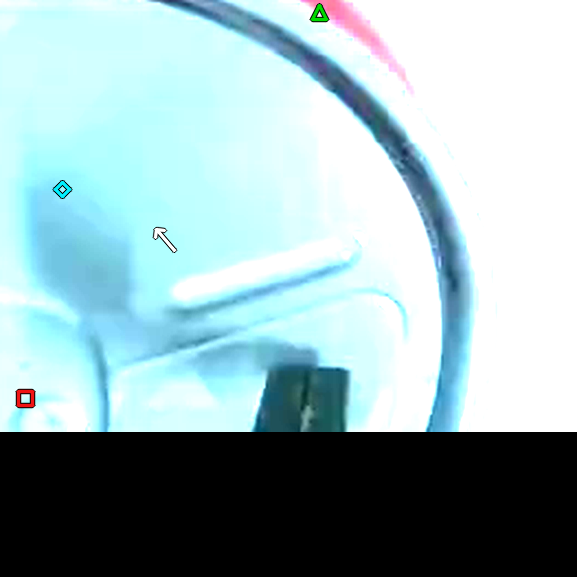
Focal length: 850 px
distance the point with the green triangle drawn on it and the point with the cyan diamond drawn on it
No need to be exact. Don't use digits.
Five centimetres.
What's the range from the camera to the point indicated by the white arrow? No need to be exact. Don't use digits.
Fourteen centimetres.
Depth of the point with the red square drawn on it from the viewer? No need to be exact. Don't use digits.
Fifteen centimetres.
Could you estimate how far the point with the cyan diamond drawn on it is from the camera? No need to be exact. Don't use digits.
Fourteen centimetres.
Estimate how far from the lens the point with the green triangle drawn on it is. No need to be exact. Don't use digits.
Fourteen centimetres.
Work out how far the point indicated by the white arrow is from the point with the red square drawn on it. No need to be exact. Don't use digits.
Four centimetres.
